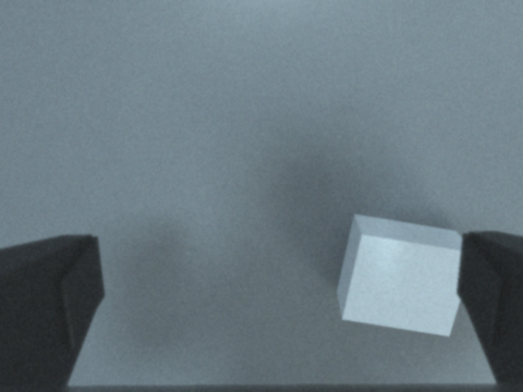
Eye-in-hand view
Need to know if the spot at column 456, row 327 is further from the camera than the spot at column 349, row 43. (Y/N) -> Y
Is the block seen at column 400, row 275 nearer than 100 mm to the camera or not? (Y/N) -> N
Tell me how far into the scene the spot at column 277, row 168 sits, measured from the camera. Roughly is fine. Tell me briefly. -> I'd estimate 203 mm.
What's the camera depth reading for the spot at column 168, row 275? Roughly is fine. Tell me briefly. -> Somewhere near 217 mm.
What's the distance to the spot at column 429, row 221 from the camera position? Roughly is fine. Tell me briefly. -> 206 mm or so.
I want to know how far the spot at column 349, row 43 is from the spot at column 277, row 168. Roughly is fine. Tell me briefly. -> They're about 51 mm apart.
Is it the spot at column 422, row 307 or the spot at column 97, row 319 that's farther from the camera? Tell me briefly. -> The spot at column 97, row 319 is more distant.
